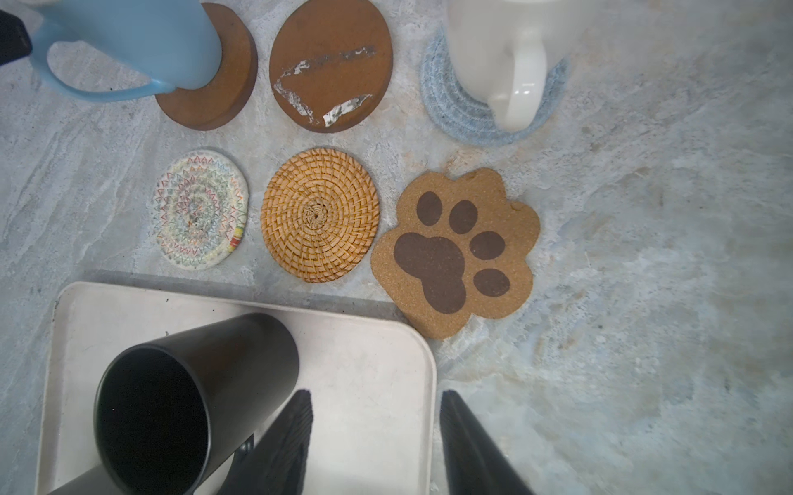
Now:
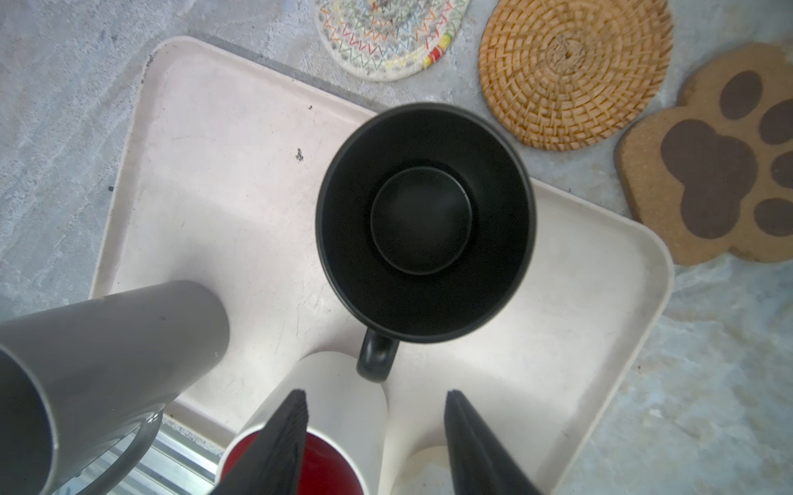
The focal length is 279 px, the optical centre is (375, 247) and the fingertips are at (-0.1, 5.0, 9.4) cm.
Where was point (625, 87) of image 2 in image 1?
[357, 225]
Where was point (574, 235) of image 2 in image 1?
[364, 338]
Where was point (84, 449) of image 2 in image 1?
out of view
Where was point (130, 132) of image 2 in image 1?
[49, 358]
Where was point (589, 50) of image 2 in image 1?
[327, 209]
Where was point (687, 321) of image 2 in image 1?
[475, 380]
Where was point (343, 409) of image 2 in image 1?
out of view
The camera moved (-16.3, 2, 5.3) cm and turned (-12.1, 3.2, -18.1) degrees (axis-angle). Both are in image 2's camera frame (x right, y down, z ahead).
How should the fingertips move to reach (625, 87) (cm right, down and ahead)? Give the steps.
In image 1: (357, 225)
Lens distortion: small
Without the rotation = (357, 225) rotated by (12.1, -3.2, 18.1) degrees = (358, 157)
Shift in x = 358 − 625 = -267 px
Pixels from centre = 358 − 375 = -17 px
Depth = (focal length × move right − pixels from centre × move ahead) ÷ shift = (279 × (-16.3) − (-17) × 5.3) ÷ (-267) = (-4547.7 − (-90.1)) ÷ (-267) = -4457.6 ÷ (-267) = 16.7 cm
Right of the camera ≈ 15.1 cm
Down from the camera ≈ -9.0 cm
From the fingertips = (right, down, depth) − fingertips = (15.1, -9.0, 16.7) − (-0.1, 5.0, 9.4) = (15.2, -14.0, 7.3) cm
If I closed now, would that point be between the fingertips? no
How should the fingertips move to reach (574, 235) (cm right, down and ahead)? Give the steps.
In image 1: (364, 338)
Lens distortion: small
Without the rotation = (364, 338) rotated by (12.1, -3.2, 18.1) degrees = (332, 268)
Shift in x = 332 − 574 = -242 px
Pixels from centre = 332 − 375 = -43 px
Depth = (focal length × move right − pixels from centre × move ahead) ÷ shift = (279 × (-16.3) − (-43) × 5.3) ÷ (-242) = (-4547.7 − (-227.9)) ÷ (-242) = -4319.8 ÷ (-242) = 17.9 cm
Right of the camera = (x − centre x) × depth ÷ focal length = (574 − 375) × 17.9 ÷ 279 = 12.8 cm
Down from the camera = (y − centre y) × depth ÷ focal length = (235 − 247) × 17.9 ÷ 279 = -0.8 cm
From the fingertips = (right, down, depth) − fingertips = (12.8, -0.8, 17.9) − (-0.1, 5.0, 9.4) = (12.9, -5.8, 8.5) cm
If I closed now, would that point be between the fingertips? no
